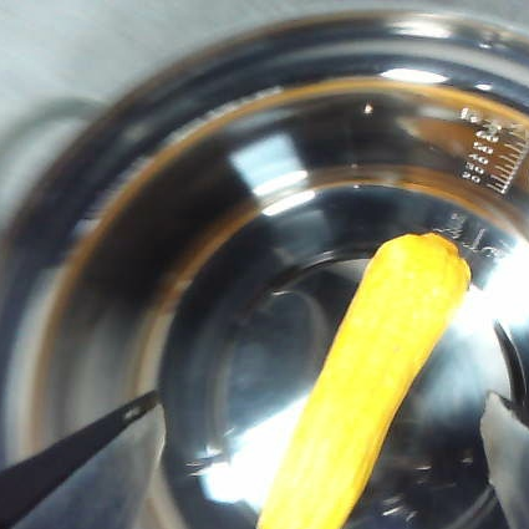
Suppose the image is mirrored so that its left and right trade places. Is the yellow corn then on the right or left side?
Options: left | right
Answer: left
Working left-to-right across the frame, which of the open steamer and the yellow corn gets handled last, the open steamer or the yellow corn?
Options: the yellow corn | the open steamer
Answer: the yellow corn
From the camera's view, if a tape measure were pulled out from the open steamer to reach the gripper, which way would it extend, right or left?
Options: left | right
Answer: right
